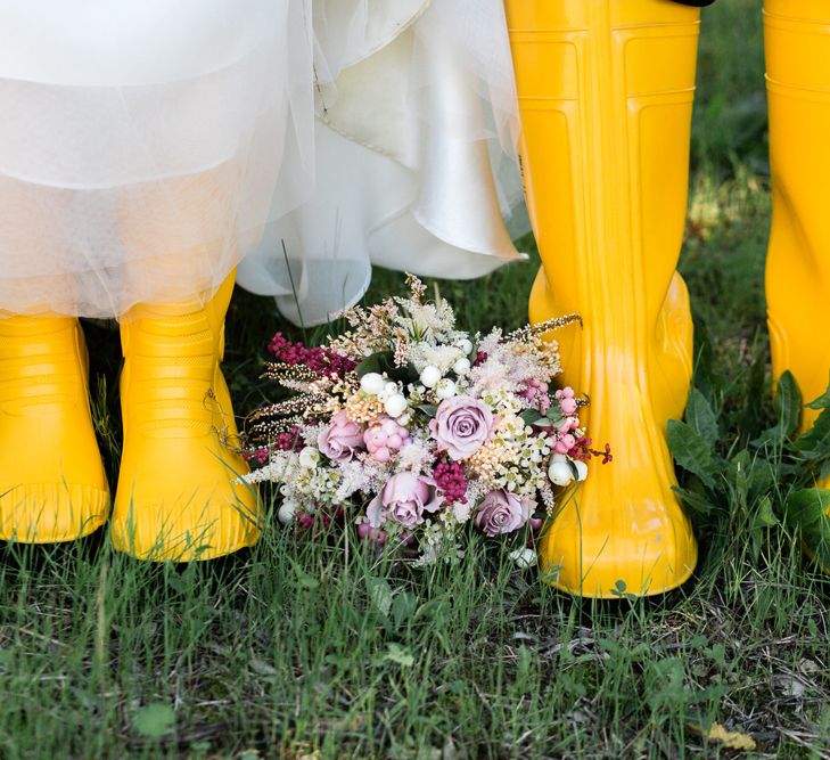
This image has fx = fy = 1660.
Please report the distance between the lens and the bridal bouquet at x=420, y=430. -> 1.25 m.
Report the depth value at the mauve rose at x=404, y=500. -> 1.21 m.
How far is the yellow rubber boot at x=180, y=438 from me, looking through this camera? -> 1.25 m.
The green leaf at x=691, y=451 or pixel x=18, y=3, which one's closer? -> Pixel x=18, y=3.
